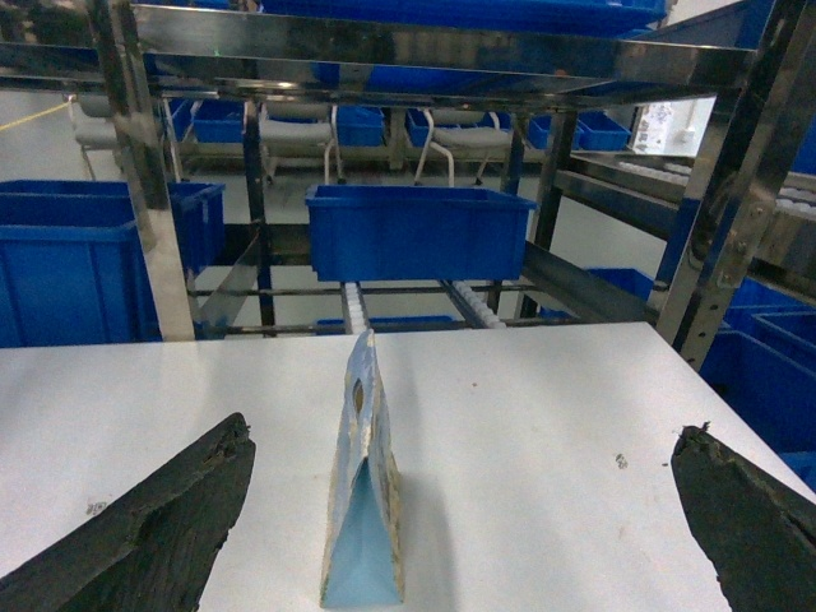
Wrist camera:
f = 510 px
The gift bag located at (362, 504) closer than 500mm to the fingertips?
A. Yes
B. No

A

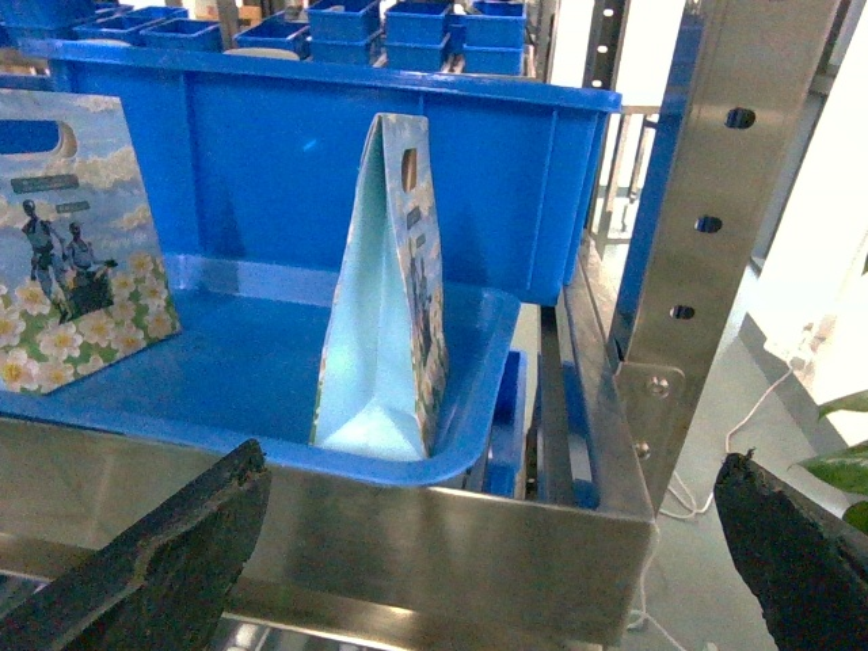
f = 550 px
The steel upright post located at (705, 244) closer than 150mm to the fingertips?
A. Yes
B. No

B

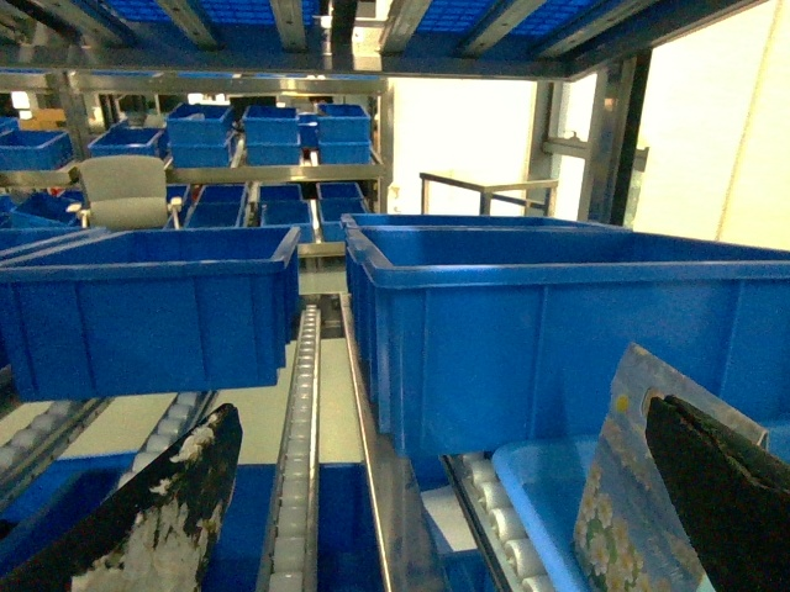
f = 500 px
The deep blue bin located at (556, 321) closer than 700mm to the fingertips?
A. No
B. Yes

B

